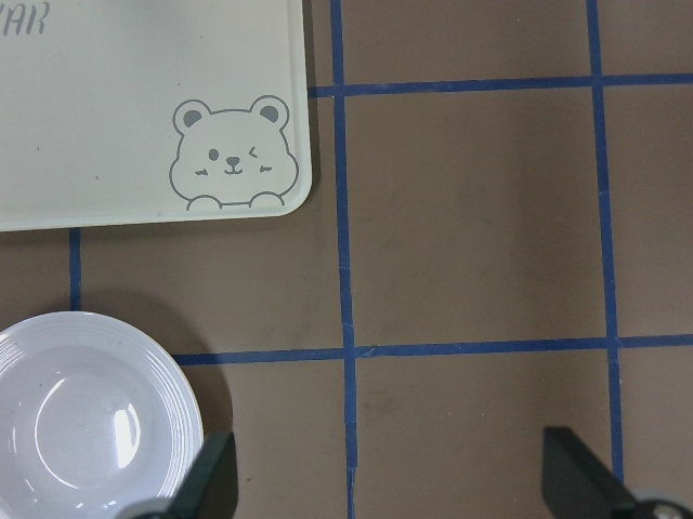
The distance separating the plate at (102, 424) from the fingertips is 382 mm.
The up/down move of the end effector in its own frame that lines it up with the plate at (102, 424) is 122 mm down.
